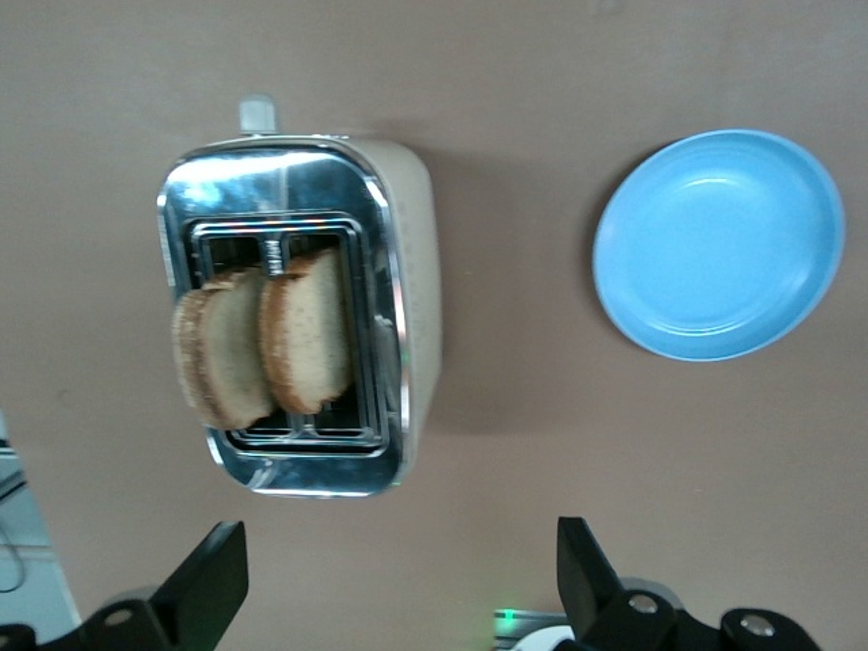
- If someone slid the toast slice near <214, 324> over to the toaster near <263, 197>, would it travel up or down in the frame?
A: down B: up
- B
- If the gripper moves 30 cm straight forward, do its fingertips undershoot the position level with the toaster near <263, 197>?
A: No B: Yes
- A
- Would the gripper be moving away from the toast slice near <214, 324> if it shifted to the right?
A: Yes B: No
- A
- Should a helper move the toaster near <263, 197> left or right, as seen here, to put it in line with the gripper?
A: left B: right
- B
